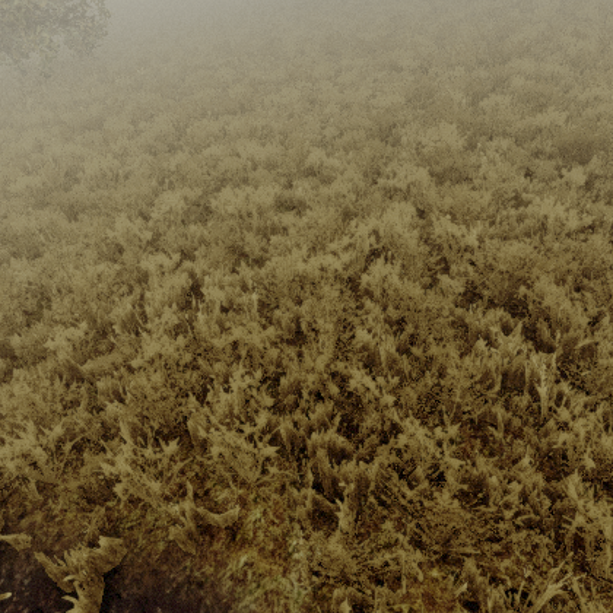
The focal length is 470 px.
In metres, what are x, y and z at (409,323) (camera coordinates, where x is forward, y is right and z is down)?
(4.71, 0.99, 0.14)

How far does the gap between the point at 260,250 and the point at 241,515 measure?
3.55 metres

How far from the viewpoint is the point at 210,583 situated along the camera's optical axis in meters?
3.25

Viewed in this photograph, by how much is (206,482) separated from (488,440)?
226cm

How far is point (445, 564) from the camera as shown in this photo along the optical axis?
3246 millimetres

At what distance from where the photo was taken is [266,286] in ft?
18.6

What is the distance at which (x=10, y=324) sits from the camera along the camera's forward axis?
534 cm

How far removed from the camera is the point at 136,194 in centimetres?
743

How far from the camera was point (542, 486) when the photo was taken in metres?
3.38

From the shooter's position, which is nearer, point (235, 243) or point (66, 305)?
point (66, 305)

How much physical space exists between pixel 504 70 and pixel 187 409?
10151mm

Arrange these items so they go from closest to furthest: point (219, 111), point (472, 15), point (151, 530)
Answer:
point (151, 530) < point (219, 111) < point (472, 15)

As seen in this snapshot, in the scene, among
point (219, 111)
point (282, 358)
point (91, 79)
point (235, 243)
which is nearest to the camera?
point (282, 358)

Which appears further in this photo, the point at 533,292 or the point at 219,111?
the point at 219,111

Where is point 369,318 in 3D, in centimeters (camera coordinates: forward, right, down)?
(470, 61, 10)

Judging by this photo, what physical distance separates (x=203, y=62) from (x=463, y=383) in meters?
16.3

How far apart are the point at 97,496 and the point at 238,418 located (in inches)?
50.2

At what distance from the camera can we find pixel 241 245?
6.18 metres

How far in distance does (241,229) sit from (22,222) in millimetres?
3295

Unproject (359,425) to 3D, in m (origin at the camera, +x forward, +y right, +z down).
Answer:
(4.11, 0.43, 0.99)

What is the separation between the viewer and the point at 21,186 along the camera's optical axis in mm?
7805

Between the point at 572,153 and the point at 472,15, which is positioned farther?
the point at 472,15

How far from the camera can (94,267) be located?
18.1 feet
